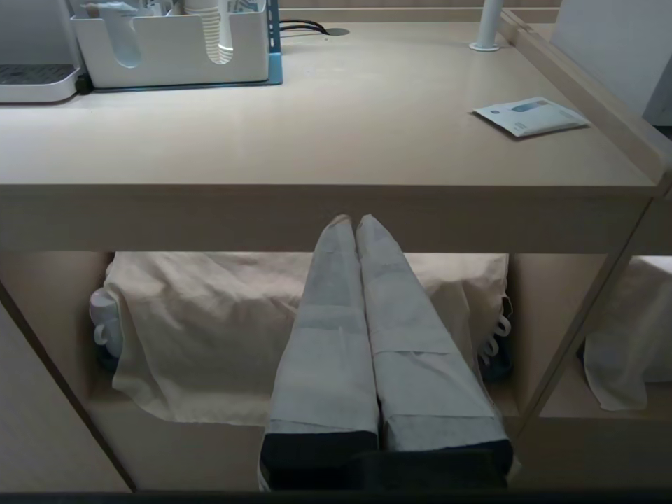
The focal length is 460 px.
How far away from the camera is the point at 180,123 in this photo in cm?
60.7

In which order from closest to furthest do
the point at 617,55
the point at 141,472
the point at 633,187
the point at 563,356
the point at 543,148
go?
the point at 633,187 → the point at 543,148 → the point at 617,55 → the point at 563,356 → the point at 141,472

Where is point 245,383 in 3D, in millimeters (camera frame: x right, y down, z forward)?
(-170, 245, 840)

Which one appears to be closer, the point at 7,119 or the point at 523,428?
the point at 7,119

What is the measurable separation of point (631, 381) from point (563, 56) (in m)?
0.585

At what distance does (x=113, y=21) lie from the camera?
2.114ft

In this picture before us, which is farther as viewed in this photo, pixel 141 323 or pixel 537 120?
pixel 141 323

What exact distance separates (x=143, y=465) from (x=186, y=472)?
0.091 metres

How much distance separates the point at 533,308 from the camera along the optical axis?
30.96 inches

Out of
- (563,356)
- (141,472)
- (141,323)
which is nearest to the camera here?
(563,356)

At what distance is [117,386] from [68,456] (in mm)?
234

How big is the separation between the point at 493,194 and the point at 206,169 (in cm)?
31.7

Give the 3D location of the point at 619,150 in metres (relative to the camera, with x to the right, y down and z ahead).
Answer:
(0.336, -0.121, 0.560)

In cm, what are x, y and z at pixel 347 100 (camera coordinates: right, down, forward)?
(1.6, -22.2, 67.5)

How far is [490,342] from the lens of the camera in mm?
843

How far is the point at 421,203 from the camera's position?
0.507 meters

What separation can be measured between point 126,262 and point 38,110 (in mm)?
307

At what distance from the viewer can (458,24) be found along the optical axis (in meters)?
1.000

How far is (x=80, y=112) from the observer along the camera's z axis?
0.639 meters

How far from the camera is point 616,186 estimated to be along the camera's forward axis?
1.640 feet

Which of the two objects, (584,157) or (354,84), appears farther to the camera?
(354,84)

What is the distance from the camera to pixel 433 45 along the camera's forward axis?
34.88 inches

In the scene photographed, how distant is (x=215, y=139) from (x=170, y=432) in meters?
0.580
